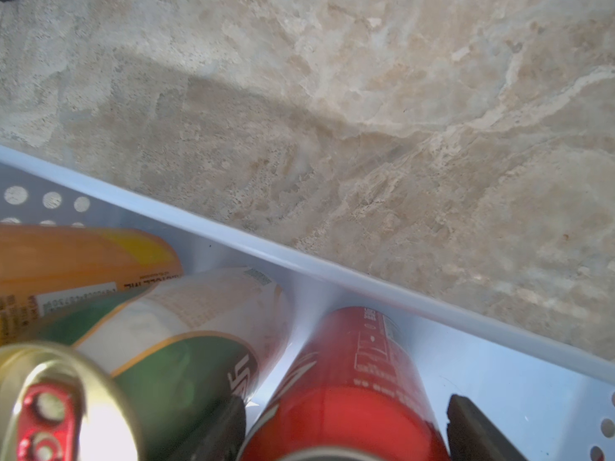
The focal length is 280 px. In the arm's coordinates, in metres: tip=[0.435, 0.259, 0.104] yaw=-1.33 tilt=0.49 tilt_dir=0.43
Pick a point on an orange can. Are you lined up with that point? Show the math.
Orange can: at (26, 269)
Spot straight below the gripper: (360, 334)
Error right in the image ≈ -0.116 m
Error up in the image ≈ 0.043 m
Image right, in the arm's axes = (cos(yaw), sin(yaw)) = (cos(-1.33), sin(-1.33)) = (0.238, -0.971)
Image up, in the arm's axes = (-sin(yaw), cos(yaw)) = (0.971, 0.238)
Move = error right · image right + error up · image up = -0.116 · (0.238, -0.971) + 0.043 · (0.971, 0.238) = (0.014, 0.123) m
Target = tip + move = (0.435, 0.259) + (0.014, 0.123) = (0.449, 0.382) m
Length of the move = √(0.014² + 0.123²) = 0.124 m
Lined up (within 0.02 m)? 0.124 ≥ 0.02, so no
